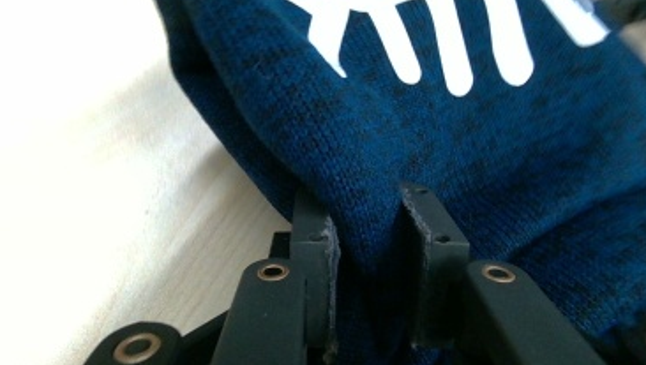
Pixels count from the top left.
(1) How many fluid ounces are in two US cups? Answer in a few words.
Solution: 16 fluid ounces
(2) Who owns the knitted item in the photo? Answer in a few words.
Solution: Can't tell from the photo.
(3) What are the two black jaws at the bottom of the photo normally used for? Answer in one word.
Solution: Gripping
(4) What's the distance to the blue cloth at pixel (x=500, y=154) from the camera position?
Solution: 134 mm
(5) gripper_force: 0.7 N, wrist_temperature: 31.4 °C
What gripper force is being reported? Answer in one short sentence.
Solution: The gripper force is 0.7 N.
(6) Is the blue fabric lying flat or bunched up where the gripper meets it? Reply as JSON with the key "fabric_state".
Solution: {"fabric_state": "bunched up"}
